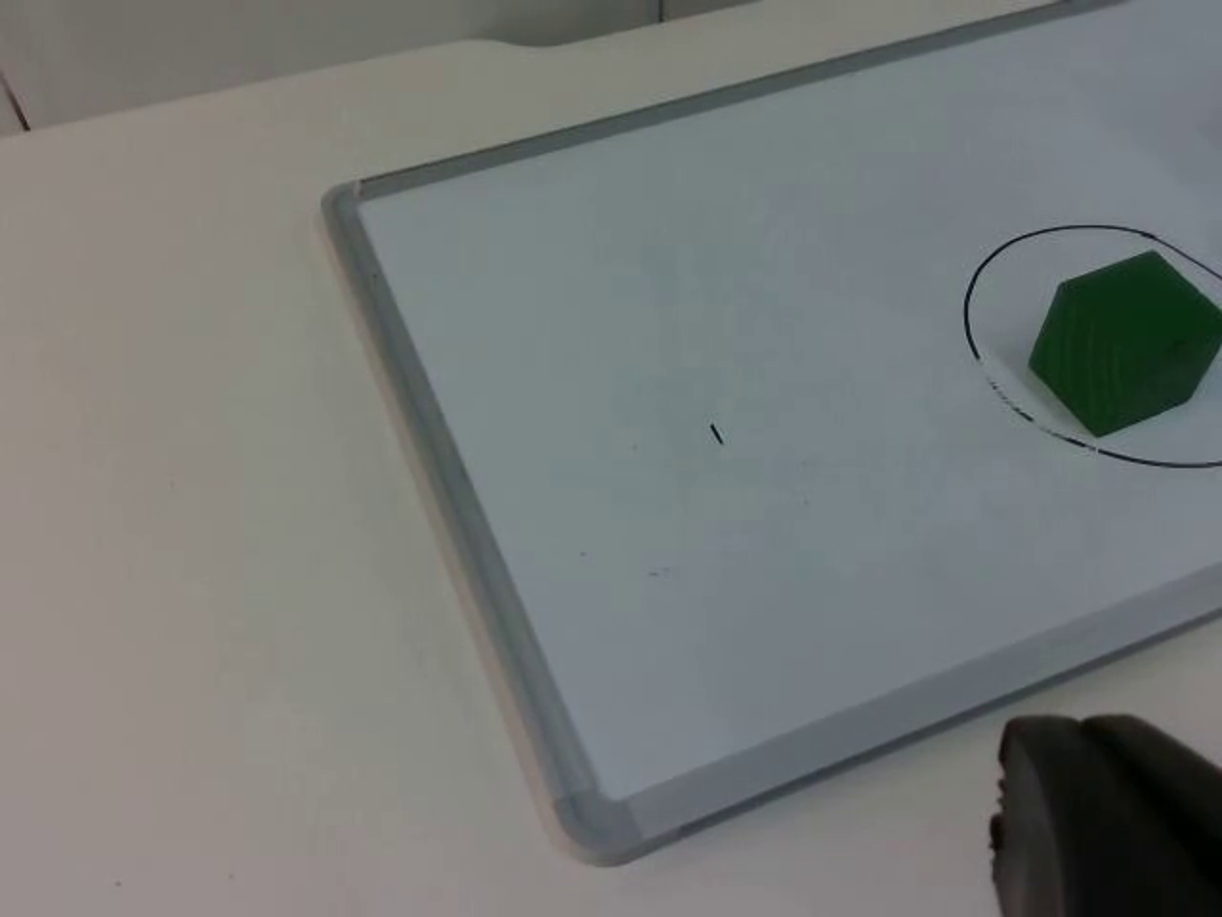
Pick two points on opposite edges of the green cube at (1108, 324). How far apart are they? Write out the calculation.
Physical span: about 7.5 cm
Endpoints: (1066, 282), (1185, 401)
Span in the image = sqrt((1185 - 1066)^2 + (401 - 282)^2) = 168 px
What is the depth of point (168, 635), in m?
0.447
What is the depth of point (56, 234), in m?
0.602
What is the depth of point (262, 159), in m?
0.640
